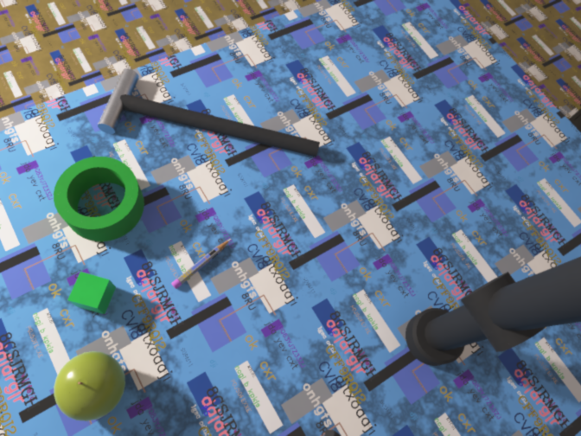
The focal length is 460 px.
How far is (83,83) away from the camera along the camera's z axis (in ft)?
5.510

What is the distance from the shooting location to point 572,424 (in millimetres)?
629

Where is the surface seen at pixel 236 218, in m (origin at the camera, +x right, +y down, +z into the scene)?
(-0.081, 0.001, 0.687)

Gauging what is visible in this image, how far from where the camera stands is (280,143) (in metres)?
0.724

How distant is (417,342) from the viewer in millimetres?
613

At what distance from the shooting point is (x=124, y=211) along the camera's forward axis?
2.031 ft

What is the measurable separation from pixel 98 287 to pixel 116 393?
0.439ft

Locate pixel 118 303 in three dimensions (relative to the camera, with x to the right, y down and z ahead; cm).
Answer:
(-23.3, 11.5, 61.8)

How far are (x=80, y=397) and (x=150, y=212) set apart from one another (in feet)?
0.877

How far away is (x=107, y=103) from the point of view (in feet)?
2.342

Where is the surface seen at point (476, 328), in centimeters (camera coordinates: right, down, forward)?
(20.0, 11.8, 49.5)

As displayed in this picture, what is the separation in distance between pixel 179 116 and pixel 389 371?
488mm

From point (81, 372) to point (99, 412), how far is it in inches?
1.96

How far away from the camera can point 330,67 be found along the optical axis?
82.2 centimetres

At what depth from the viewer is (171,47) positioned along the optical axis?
1.793 metres

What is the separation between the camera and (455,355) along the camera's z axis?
2.003ft
